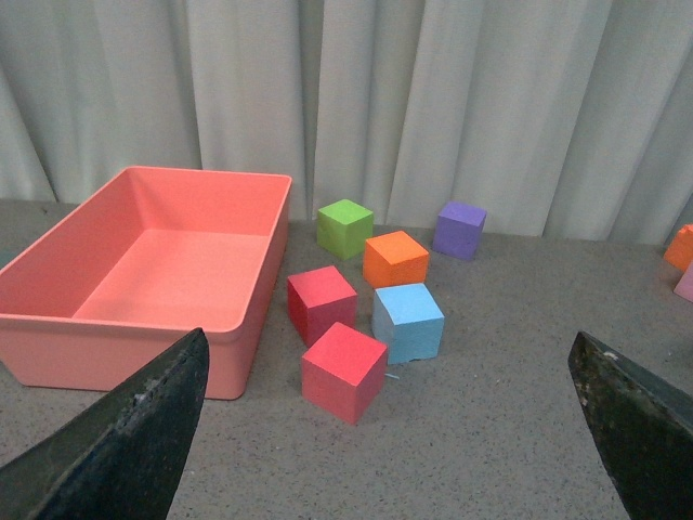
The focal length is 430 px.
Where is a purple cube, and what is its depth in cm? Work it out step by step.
Location: (460, 221)
Edges: (451, 254), (465, 204)
Span in pixels = sqrt((465 - 451)^2 + (254 - 204)^2) = 52 px
Real span: about 8.0 cm
Distance = focal length * real span / span in pixels = 430 * 8.0 / 52 = 66.2 cm
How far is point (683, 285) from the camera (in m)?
0.607
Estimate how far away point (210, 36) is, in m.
0.587
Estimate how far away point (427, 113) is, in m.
0.618
